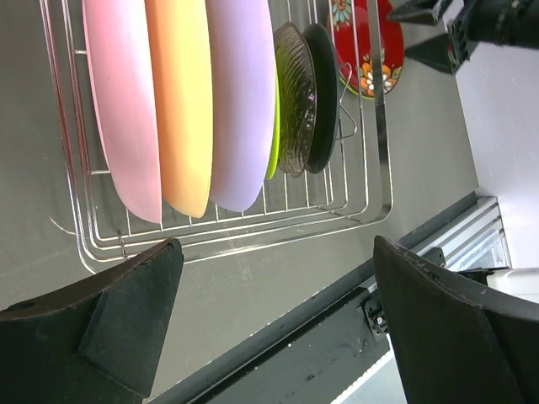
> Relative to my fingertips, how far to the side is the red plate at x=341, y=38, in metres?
0.088 m to the right
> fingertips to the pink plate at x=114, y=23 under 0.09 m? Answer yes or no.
no
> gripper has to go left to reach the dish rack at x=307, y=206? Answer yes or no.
no
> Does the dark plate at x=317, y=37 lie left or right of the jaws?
right
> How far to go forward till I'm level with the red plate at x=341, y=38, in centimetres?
38.3 cm
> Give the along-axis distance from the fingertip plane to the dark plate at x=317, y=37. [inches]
8.9 in
